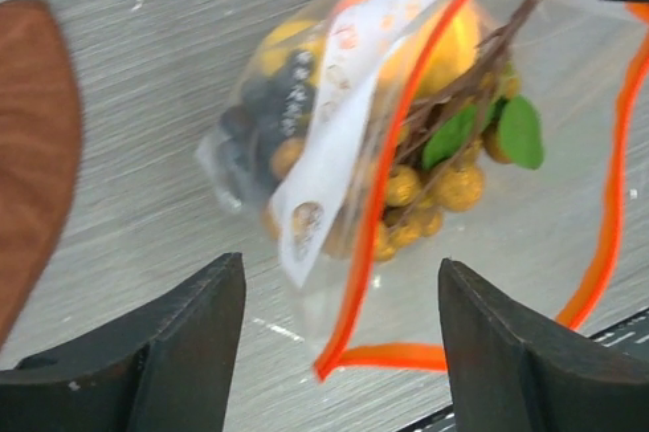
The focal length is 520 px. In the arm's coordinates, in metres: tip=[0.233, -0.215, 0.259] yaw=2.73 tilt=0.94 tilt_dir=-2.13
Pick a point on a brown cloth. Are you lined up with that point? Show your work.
Brown cloth: at (0, 93)
Where the gripper would land if lowered vertically: (280, 243)
Offset right in the image: about -0.192 m
Offset up in the image: about 0.100 m
Image right, in the arm's axes = (cos(yaw), sin(yaw)) = (cos(2.73), sin(2.73)) = (-0.916, 0.400)
Image up, in the arm's axes = (-sin(yaw), cos(yaw)) = (-0.400, -0.916)
Move = offset right * image right + offset up * image up = -0.192 * (-0.916, 0.400) + 0.100 * (-0.400, -0.916) = (0.136, -0.168) m
Target = tip + move = (0.233, -0.215) + (0.136, -0.168) = (0.369, -0.383) m
Distance to move = sqrt(0.136^2 + (-0.168)^2) = 0.216 m
Lined up (within 0.02 m)? 0.216 >= 0.02, so no
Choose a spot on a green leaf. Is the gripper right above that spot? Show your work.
Green leaf: at (519, 129)
Where the gripper would land if lowered vertically: (280, 243)
Offset right in the image: about 0.112 m
Offset up in the image: about 0.063 m
Image right, in the arm's axes = (cos(yaw), sin(yaw)) = (cos(2.73), sin(2.73)) = (-0.916, 0.400)
Image up, in the arm's axes = (-sin(yaw), cos(yaw)) = (-0.400, -0.916)
Move = offset right * image right + offset up * image up = 0.112 * (-0.916, 0.400) + 0.063 * (-0.400, -0.916) = (-0.128, -0.013) m
Target = tip + move = (0.233, -0.215) + (-0.128, -0.013) = (0.105, -0.228) m
Distance to move = sqrt((-0.128)^2 + (-0.013)^2) = 0.129 m
Lined up (within 0.02 m)? 0.129 >= 0.02, so no
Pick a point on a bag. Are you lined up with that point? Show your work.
Bag: at (433, 115)
Where the gripper would land if lowered vertically: (280, 243)
Offset right in the image: about 0.062 m
Offset up in the image: about 0.065 m
Image right, in the arm's axes = (cos(yaw), sin(yaw)) = (cos(2.73), sin(2.73)) = (-0.916, 0.400)
Image up, in the arm's axes = (-sin(yaw), cos(yaw)) = (-0.400, -0.916)
Move = offset right * image right + offset up * image up = 0.062 * (-0.916, 0.400) + 0.065 * (-0.400, -0.916) = (-0.083, -0.035) m
Target = tip + move = (0.233, -0.215) + (-0.083, -0.035) = (0.150, -0.250) m
Distance to move = sqrt((-0.083)^2 + (-0.035)^2) = 0.090 m
Lined up (within 0.02 m)? 0.090 >= 0.02, so no
